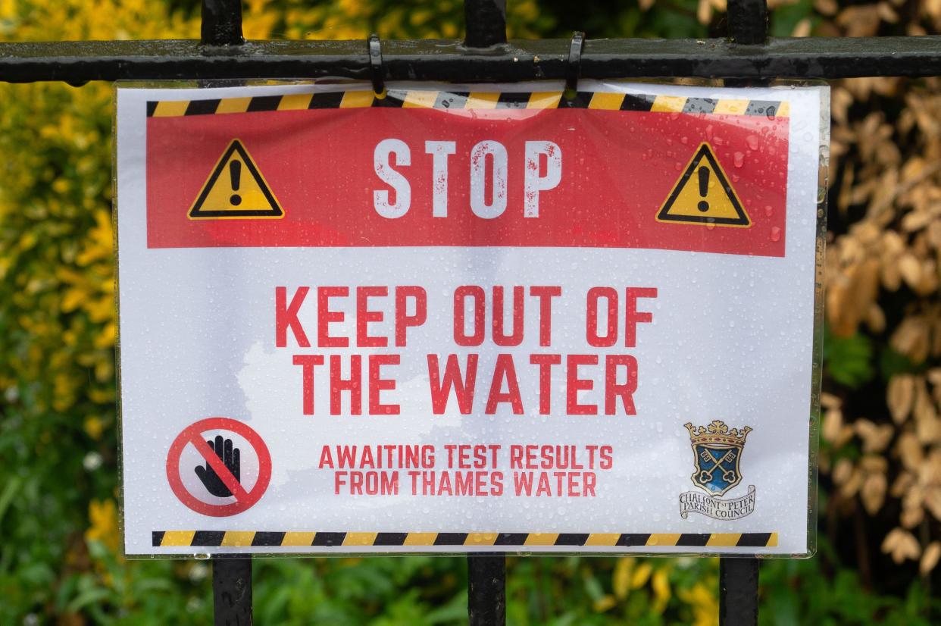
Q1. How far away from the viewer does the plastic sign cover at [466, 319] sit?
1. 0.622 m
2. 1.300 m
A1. 1. 0.622 m

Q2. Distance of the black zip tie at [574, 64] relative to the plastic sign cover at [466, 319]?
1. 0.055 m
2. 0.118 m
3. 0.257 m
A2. 2. 0.118 m

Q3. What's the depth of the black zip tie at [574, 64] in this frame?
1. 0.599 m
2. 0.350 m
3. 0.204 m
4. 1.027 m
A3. 1. 0.599 m

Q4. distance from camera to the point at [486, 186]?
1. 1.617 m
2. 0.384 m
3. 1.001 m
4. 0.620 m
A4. 4. 0.620 m

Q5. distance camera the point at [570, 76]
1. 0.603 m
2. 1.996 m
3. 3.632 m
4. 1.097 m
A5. 1. 0.603 m

